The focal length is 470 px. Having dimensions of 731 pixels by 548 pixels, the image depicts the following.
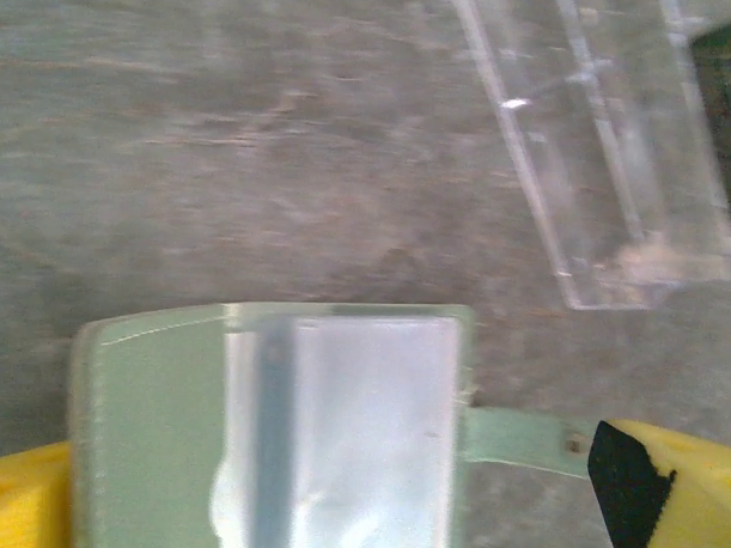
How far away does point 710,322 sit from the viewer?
0.290 m

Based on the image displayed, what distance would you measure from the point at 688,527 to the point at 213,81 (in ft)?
0.482

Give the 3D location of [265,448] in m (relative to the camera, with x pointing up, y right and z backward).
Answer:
(-0.050, -0.029, -0.135)

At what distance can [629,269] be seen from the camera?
24.6 centimetres

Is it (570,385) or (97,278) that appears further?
(570,385)

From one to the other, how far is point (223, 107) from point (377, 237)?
0.216 feet

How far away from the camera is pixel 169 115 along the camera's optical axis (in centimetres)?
13.1

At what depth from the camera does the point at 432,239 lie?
179mm

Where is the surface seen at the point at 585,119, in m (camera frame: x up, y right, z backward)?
(0.073, 0.104, -0.223)

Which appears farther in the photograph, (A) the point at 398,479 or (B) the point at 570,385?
(B) the point at 570,385

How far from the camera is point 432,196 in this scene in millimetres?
179

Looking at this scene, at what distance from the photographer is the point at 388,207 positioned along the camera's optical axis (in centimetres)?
16.9

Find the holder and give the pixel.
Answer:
[156, 437]

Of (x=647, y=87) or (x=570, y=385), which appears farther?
(x=570, y=385)

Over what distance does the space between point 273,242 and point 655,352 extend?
0.737 feet

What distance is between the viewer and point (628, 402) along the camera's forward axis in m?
0.248

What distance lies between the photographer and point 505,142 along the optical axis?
19.8cm

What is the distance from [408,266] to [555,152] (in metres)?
0.096
